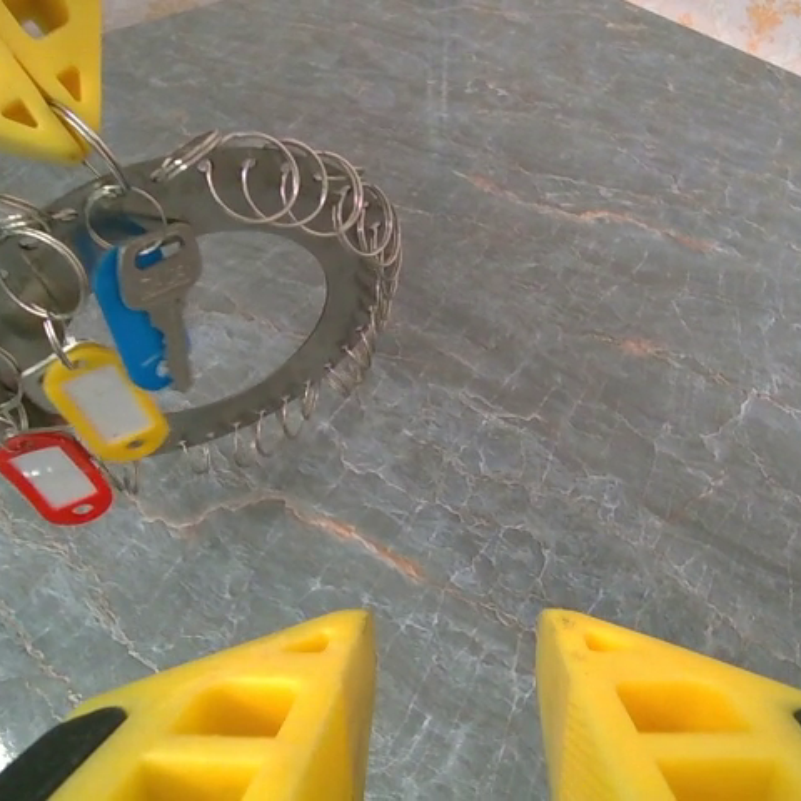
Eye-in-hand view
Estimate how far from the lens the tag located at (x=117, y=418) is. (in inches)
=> The camera is 7 inches from the tag located at (x=117, y=418).
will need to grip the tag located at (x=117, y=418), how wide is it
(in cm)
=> Just about 2 centimetres.
